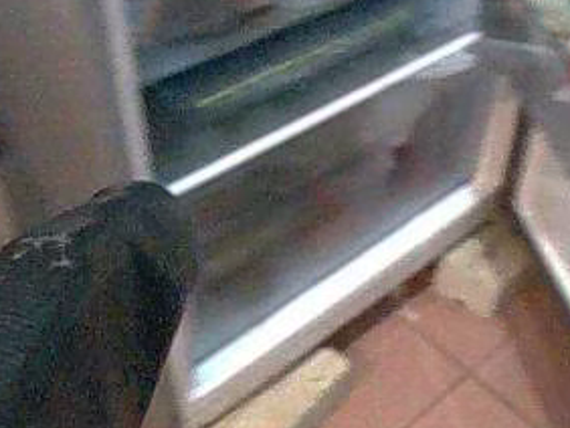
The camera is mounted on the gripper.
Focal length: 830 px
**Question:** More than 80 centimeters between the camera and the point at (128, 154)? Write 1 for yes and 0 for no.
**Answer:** 0

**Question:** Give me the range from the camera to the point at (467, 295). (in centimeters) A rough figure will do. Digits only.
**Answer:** 106

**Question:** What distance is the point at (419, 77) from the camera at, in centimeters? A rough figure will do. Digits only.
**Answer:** 83

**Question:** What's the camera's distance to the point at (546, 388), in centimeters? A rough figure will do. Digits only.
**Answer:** 98

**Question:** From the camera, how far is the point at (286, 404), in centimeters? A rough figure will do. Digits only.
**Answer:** 90

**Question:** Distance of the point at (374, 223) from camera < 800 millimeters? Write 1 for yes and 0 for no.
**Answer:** 0

